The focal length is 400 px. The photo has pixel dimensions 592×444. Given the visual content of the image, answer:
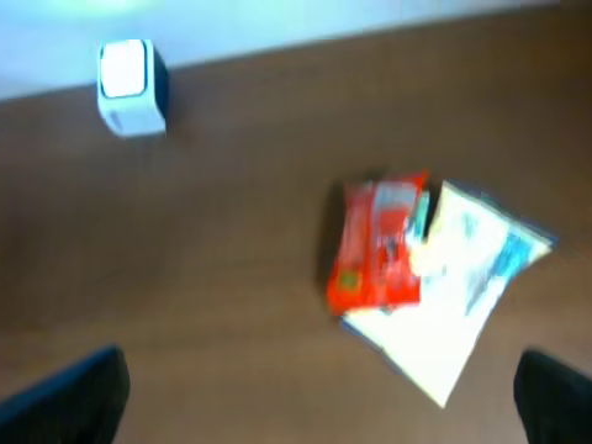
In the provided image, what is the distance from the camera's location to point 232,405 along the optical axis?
44.8 cm

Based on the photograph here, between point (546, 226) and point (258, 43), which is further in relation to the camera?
point (258, 43)

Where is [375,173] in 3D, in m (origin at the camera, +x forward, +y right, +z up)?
(0.543, 0.110, 0.067)

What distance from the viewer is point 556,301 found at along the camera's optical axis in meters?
0.431

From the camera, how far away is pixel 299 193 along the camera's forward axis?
552 millimetres

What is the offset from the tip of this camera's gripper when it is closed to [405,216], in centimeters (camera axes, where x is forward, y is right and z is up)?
(30.5, 10.5, 4.0)

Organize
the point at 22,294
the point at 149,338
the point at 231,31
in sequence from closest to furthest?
1. the point at 149,338
2. the point at 22,294
3. the point at 231,31

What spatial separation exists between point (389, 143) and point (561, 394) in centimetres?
51.5

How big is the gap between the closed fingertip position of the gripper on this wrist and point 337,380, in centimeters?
37.4

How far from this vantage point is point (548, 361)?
80mm

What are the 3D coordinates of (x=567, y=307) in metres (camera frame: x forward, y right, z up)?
(0.426, 0.303, -0.096)

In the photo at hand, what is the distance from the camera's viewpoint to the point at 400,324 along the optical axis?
42.5 centimetres

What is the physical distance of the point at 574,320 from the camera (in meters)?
0.419

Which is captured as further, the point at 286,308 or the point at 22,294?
the point at 22,294

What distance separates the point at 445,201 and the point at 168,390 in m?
0.386

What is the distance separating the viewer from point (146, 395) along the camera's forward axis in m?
0.470

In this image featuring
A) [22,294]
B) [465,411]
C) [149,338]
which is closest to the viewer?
[465,411]

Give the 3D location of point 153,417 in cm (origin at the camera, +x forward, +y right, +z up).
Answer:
(45.9, -16.0, -22.0)

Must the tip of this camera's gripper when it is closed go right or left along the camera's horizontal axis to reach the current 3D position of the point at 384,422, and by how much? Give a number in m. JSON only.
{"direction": "right", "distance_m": 0.087}

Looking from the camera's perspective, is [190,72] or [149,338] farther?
[190,72]

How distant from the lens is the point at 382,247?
0.403 meters

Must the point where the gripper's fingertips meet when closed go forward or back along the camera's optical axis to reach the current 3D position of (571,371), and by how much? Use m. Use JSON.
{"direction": "back", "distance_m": 0.020}

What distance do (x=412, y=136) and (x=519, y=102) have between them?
0.535 feet

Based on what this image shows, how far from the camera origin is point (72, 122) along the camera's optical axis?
68.7cm

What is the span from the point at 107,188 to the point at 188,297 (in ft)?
0.751

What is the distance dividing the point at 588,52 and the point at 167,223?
0.670m

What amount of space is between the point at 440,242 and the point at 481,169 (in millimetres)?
143
